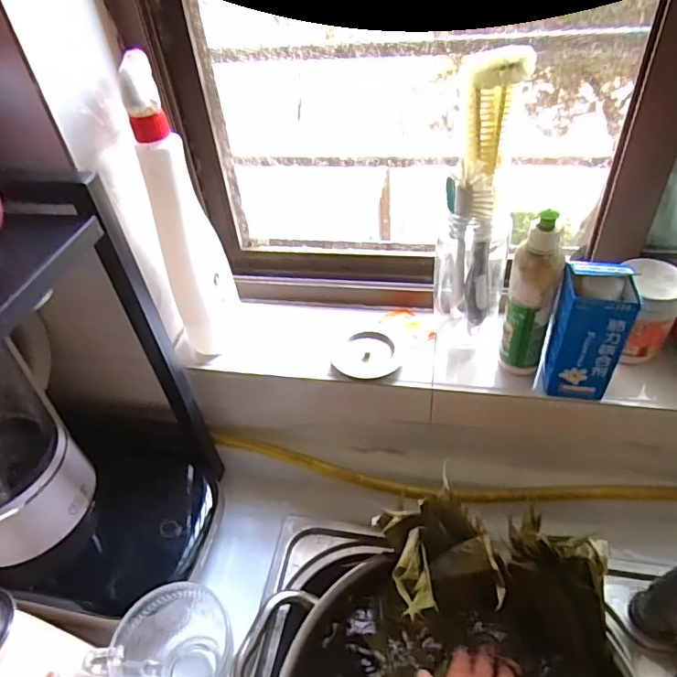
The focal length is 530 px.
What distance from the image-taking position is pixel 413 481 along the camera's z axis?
628 millimetres

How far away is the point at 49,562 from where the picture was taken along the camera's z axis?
0.609 m

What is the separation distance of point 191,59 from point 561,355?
1.556ft

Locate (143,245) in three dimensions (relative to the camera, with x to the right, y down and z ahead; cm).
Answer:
(-20.9, -9.9, 56.4)

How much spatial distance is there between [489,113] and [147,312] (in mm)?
359

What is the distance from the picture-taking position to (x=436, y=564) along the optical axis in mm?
518

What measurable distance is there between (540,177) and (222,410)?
1.574 ft

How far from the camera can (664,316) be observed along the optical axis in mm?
513

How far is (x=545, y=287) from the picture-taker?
0.477 meters

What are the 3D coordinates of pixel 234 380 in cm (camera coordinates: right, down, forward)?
(-12.9, 5.2, 65.6)

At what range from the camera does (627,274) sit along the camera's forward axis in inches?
17.76

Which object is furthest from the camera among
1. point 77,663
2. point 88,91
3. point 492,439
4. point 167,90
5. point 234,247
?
point 234,247

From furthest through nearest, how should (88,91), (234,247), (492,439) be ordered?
(234,247) > (492,439) > (88,91)

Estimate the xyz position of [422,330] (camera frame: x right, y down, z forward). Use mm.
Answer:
(97, -9, 610)

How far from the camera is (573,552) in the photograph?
434 mm

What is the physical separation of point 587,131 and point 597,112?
0.019 m

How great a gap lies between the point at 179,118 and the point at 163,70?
0.159 feet

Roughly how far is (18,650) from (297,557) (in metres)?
0.277

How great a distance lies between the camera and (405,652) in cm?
50.9

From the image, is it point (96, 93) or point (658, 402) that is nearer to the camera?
point (96, 93)

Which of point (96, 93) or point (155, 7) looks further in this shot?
point (155, 7)

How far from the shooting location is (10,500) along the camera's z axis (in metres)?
0.513

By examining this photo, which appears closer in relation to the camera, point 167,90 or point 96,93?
point 96,93
